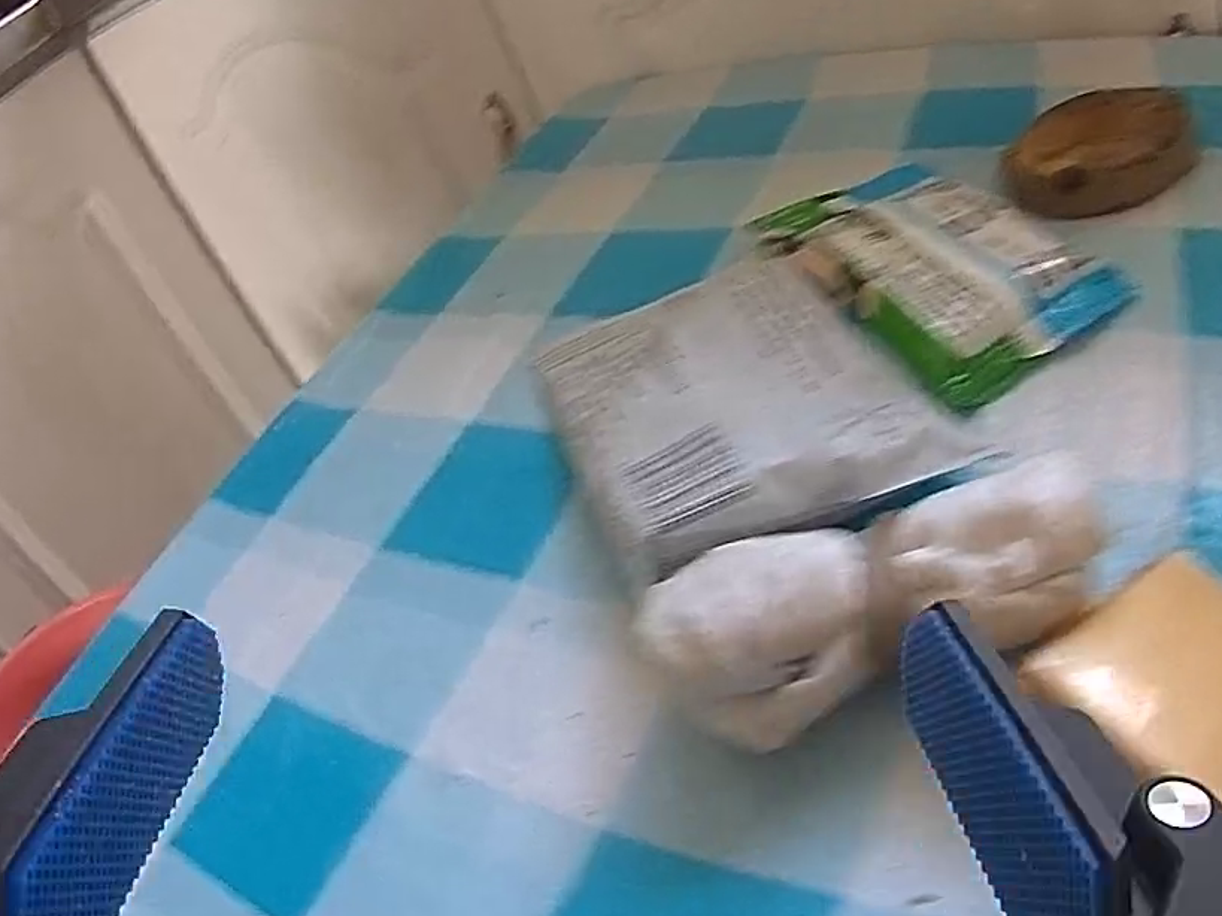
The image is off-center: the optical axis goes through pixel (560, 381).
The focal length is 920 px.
(1) Tell me the x, y and z of the round wooden disc as seen from the camera, in centimetres, with x right, y down, z forward.
Solution: 18.4, -7.5, 27.3
(2) pos of the crumpled white tissue wad relative to cam, x right, y down, z forward, in centimetres
Solution: 3.8, 5.1, 16.3
(3) Estimate the offset from the camera to the green-and-white wrapper in centimetres, expressed along x right, y down, z forward.
Solution: 11.1, -2.9, 26.1
